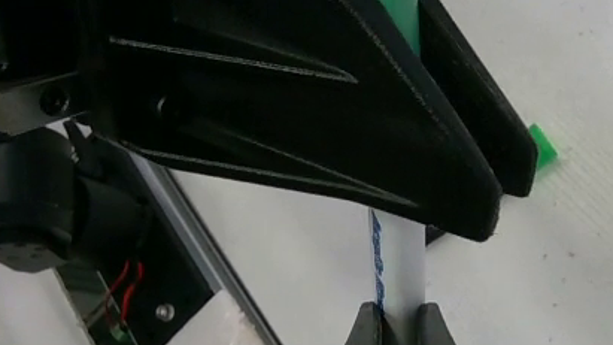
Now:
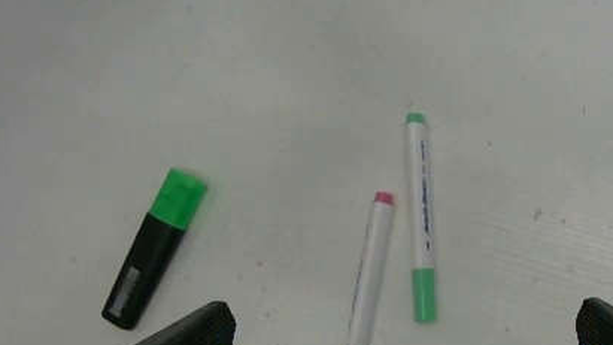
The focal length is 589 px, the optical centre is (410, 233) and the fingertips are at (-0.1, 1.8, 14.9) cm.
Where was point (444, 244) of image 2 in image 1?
out of view
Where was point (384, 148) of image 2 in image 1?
out of view
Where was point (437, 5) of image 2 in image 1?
out of view
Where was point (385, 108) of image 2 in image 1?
out of view
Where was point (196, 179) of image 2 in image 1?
[549, 145]
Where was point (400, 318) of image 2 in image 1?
out of view
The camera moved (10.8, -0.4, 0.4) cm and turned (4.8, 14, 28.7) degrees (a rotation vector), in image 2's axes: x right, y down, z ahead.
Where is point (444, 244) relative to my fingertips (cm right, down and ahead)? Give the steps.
Match in image 1: out of view, so can't triangulate
Depth ≈ 34.4 cm
Right of the camera = (x − centre x) × depth ÷ focal length = (444 − 410) × 34.4 ÷ 589 = 2.0 cm
Down from the camera = (y − centre y) × depth ÷ focal length = (244 − 233) × 34.4 ÷ 589 = 0.6 cm
Offset = (right, down, depth) − fingertips = (2.0, 0.6, 34.4) − (-0.1, 1.8, 14.9) = (2.1, -1.2, 19.5) cm
If I closed now, would that point be between the fingertips? no
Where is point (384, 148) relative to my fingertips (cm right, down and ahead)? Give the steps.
Match in image 1: out of view, so can't triangulate
Depth ≈ 35.9 cm
Right of the camera = (x − centre x) × depth ÷ focal length = (384 − 410) × 35.9 ÷ 589 = -1.6 cm
Down from the camera = (y − centre y) × depth ÷ focal length = (148 − 233) × 35.9 ÷ 589 = -5.2 cm
Offset = (right, down, depth) − fingertips = (-1.6, -5.2, 35.9) − (-0.1, 1.8, 14.9) = (-1.5, -7.0, 21.0) cm
If I closed now, would that point be between the fingertips? no
